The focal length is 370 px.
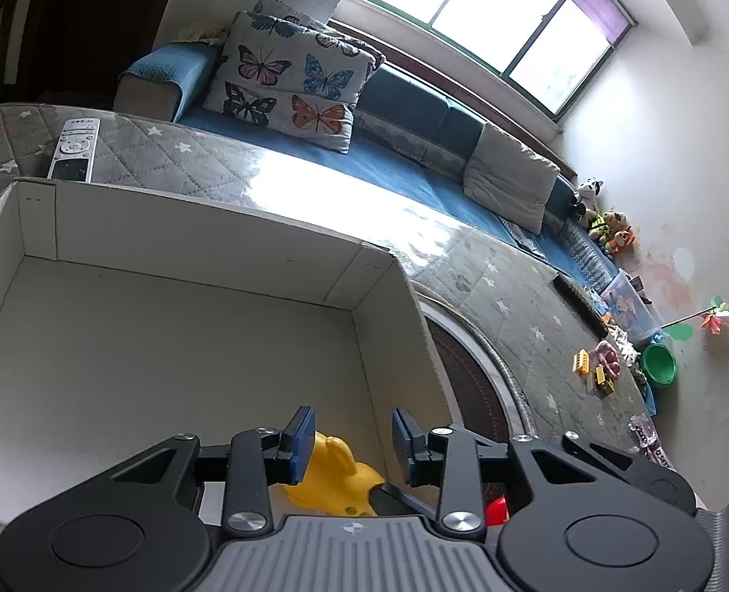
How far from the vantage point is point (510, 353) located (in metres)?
0.398

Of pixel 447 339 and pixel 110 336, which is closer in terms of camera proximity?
pixel 110 336

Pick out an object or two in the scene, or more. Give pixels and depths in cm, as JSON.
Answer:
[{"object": "butterfly cushion", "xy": [288, 85], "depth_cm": 122.0}, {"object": "white remote", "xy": [75, 149], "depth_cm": 25.2}, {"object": "white cardboard box", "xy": [179, 256], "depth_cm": 22.1}, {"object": "yellow toy", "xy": [337, 479], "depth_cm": 16.3}, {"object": "dark remote", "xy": [580, 303], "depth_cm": 63.0}]

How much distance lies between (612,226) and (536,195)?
2.054ft

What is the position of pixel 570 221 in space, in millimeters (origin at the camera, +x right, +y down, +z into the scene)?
(1347, -513, 2121)

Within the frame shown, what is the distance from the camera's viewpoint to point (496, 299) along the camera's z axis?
465 millimetres

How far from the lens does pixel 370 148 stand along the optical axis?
1.570m

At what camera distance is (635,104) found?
1867 mm

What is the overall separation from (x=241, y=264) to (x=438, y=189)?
1550mm

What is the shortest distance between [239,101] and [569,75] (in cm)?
260.6

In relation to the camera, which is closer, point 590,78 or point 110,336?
point 110,336

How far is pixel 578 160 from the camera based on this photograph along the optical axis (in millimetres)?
2325

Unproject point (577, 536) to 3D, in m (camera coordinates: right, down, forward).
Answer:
(0.039, 0.042, 0.048)

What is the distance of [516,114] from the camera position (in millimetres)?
2355

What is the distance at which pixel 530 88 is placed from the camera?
2.348 meters

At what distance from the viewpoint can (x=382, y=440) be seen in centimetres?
23.2

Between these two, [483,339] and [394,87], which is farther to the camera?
[394,87]

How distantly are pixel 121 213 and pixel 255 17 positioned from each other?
1.372m
